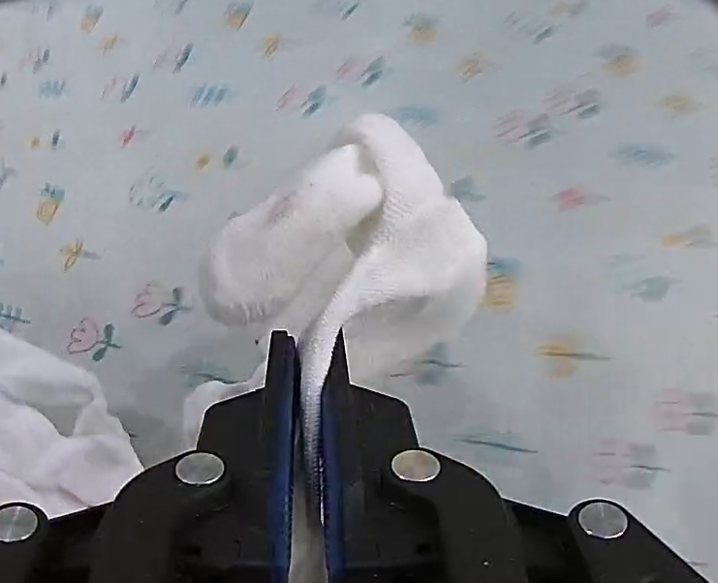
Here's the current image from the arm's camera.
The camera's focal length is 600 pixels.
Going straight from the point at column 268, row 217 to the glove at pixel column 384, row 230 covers 0.023 m.
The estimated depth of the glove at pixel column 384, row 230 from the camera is 0.118 m.
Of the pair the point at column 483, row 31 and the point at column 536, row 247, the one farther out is the point at column 483, row 31.
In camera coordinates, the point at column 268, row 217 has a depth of 0.116 m.
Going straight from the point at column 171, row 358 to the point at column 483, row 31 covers 0.202 m.
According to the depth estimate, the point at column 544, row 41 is 0.256 m from the camera.
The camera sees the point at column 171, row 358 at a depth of 0.205 m.
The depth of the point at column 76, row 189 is 0.243 m.
